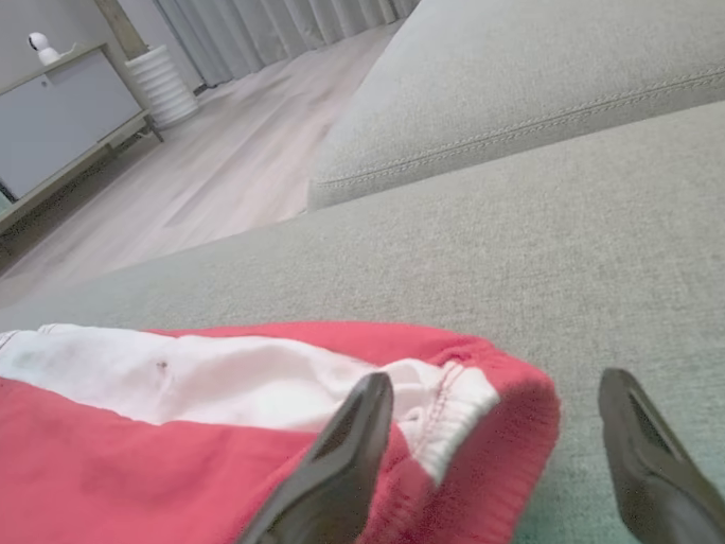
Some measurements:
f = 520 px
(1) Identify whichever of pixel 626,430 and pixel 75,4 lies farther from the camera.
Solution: pixel 75,4
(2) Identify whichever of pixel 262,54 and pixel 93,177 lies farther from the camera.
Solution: pixel 262,54
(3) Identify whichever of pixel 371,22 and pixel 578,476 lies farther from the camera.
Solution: pixel 371,22
